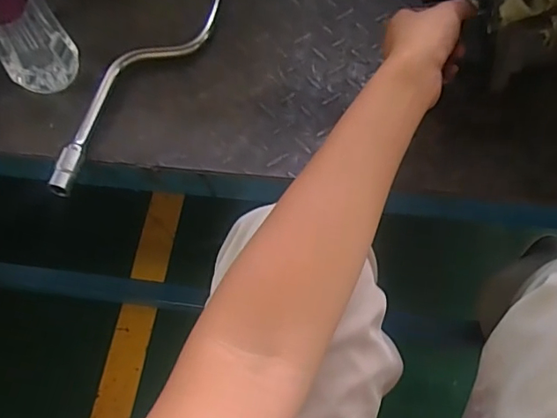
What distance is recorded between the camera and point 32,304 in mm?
1166

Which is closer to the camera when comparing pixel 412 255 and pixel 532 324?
pixel 532 324

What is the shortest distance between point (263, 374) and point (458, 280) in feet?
2.060

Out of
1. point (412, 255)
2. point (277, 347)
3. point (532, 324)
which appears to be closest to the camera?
point (277, 347)

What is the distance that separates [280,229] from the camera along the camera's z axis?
0.288 metres

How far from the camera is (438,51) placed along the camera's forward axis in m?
0.379

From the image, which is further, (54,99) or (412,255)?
(412,255)

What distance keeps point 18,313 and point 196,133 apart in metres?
0.914

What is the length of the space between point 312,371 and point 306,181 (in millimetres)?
118

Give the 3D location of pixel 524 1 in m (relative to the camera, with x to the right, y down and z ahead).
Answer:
(0.181, -0.147, 0.374)

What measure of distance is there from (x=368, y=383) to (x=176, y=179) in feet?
0.848

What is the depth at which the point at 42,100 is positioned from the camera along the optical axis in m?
0.524

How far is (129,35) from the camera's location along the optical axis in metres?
0.559

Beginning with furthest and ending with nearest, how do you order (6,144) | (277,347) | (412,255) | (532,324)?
1. (412,255)
2. (6,144)
3. (532,324)
4. (277,347)

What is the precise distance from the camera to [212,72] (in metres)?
0.522

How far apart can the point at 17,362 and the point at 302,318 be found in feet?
3.744

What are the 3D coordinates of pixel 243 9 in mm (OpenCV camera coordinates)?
(-33, -203, 559)

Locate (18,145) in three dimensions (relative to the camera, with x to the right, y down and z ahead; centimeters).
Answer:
(-24.6, -5.5, 50.2)

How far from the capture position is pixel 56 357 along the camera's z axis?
122.6 cm

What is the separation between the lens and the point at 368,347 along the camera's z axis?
0.341 meters

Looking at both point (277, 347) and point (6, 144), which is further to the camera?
point (6, 144)

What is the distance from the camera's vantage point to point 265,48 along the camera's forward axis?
53.0cm

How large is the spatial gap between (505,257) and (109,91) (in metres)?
0.608
